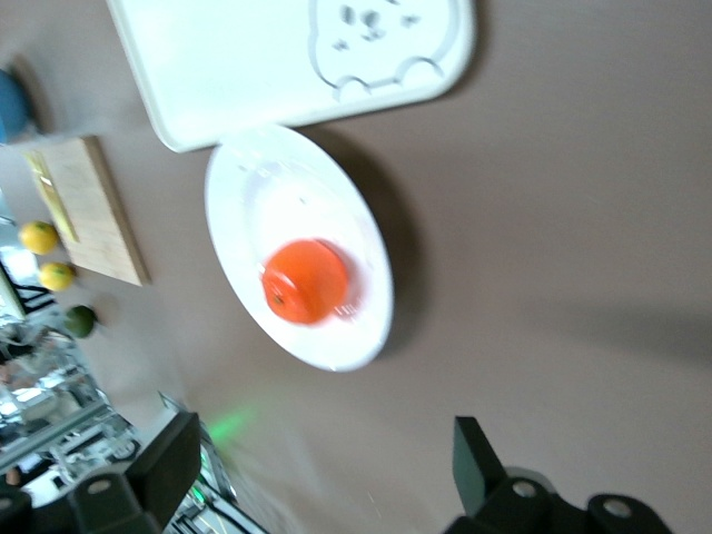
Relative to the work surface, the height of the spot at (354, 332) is 30 mm.
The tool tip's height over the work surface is 170 mm.
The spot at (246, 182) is 24 mm above the work surface.
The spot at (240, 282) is 30 mm above the work surface.
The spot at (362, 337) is 34 mm above the work surface.
